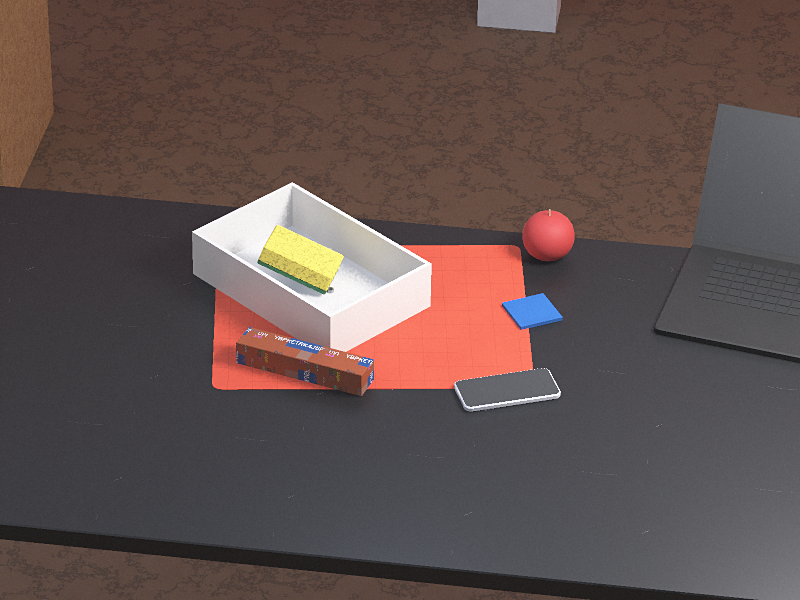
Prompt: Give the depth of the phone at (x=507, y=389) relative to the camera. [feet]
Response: 15

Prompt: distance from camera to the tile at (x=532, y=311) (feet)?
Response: 15

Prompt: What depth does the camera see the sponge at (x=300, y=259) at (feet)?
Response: 15

